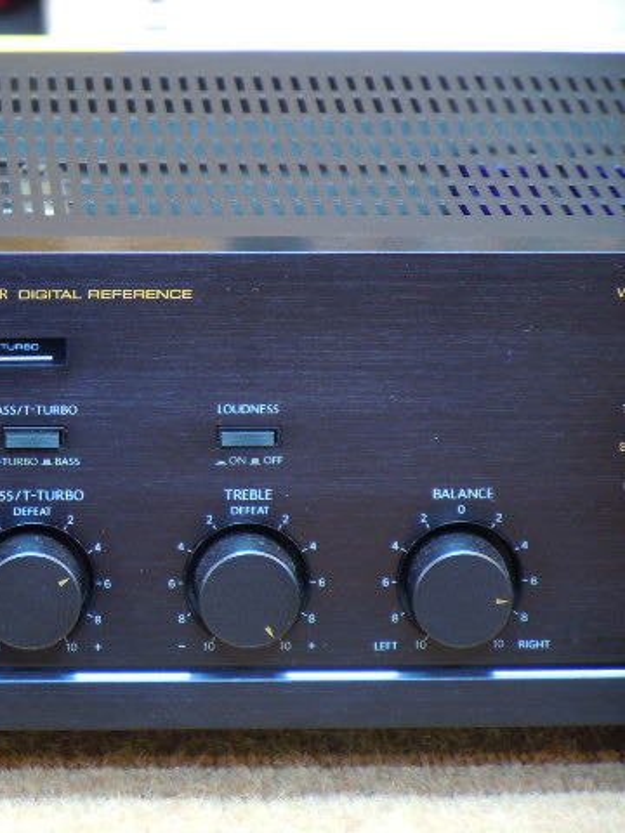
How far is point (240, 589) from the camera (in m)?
1.464
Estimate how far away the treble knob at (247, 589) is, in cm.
147.2
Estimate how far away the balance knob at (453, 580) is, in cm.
147.3
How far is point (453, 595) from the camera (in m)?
1.465
